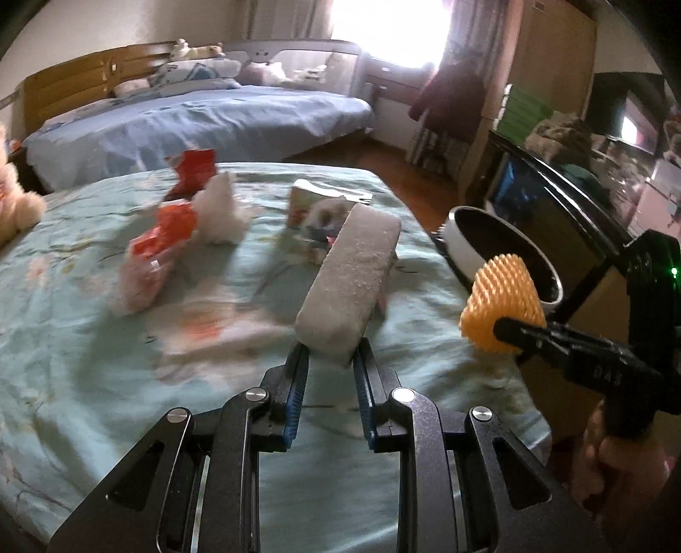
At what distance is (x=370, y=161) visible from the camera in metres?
2.10

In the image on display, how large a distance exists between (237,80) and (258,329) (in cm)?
233.0

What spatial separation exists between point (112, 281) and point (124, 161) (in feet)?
1.15

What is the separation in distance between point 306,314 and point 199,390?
0.10m

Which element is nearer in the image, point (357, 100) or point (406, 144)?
point (357, 100)

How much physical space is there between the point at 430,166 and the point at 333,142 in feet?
4.56

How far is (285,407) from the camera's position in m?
0.07

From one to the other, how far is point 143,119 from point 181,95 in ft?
3.49

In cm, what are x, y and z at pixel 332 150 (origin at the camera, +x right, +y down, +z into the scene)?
(2.0, -72.9, 134.9)

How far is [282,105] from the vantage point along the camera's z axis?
0.80m

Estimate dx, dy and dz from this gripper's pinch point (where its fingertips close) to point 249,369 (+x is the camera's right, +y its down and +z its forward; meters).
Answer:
(-0.054, 0.026, 0.035)

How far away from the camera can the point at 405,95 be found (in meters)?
2.02

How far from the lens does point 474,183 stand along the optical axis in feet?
4.54

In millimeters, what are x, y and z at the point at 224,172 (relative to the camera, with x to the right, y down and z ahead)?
(-100, -104, 223)

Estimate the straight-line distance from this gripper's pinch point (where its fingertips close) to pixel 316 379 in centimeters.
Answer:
5.3

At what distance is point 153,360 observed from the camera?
0.15m

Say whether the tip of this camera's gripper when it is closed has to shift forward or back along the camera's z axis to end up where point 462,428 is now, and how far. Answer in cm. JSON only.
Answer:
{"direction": "back", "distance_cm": 6.9}

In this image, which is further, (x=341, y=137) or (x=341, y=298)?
(x=341, y=137)

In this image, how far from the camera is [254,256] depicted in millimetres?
248

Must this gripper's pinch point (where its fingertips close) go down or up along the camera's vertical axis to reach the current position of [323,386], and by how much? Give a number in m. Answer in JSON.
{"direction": "down", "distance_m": 0.037}

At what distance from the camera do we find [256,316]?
0.651ft

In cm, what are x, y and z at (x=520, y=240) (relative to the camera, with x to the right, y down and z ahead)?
(31.8, -6.8, 34.9)

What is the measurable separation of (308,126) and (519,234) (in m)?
0.89

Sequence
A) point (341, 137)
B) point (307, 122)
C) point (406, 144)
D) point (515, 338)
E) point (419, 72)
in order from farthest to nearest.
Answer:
point (406, 144) → point (419, 72) → point (341, 137) → point (307, 122) → point (515, 338)

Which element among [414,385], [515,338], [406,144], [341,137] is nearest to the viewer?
[515,338]

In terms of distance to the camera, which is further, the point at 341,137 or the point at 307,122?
the point at 341,137

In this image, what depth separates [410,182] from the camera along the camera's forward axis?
6.341ft
